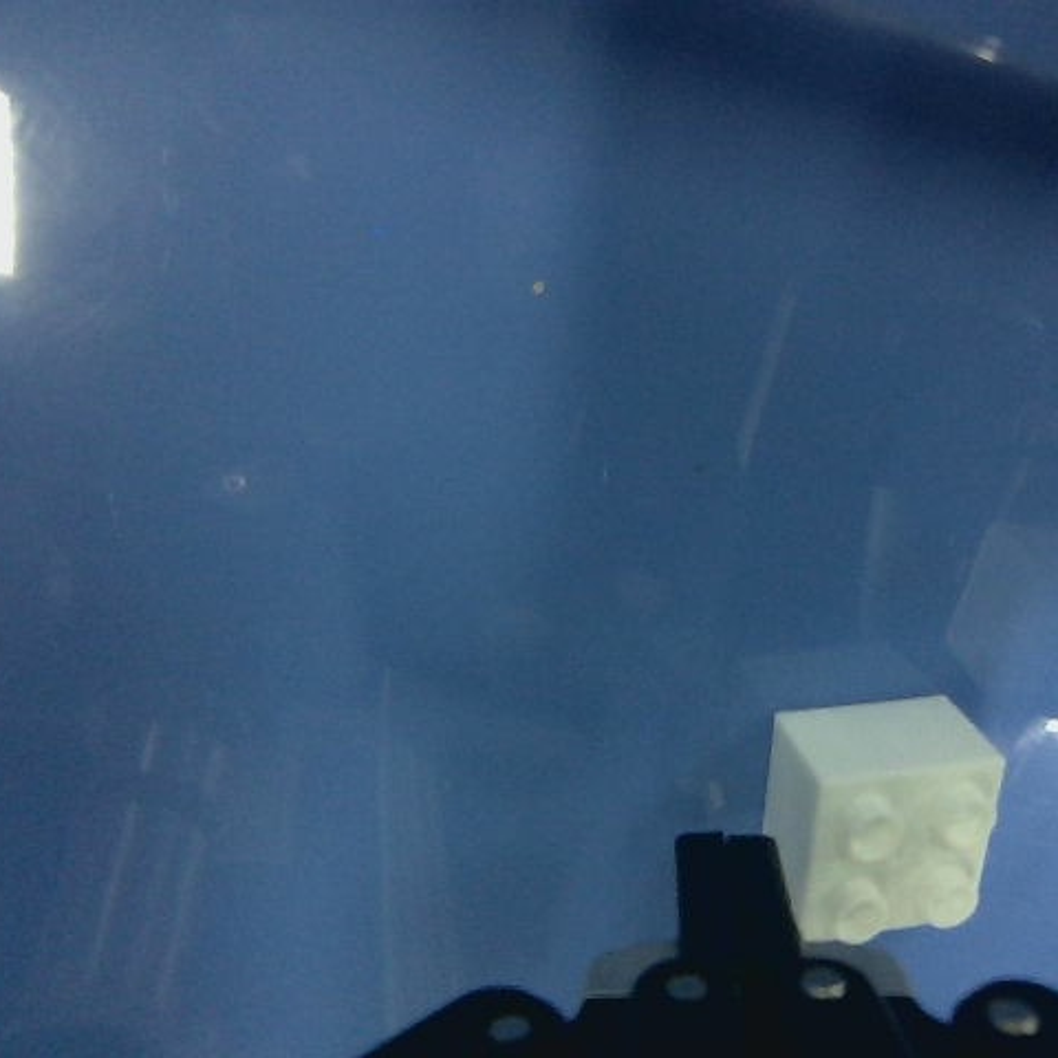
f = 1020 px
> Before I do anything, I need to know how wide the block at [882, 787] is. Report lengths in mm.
Approx. 38 millimeters
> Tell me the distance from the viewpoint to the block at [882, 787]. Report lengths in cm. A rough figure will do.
Approx. 16 centimeters
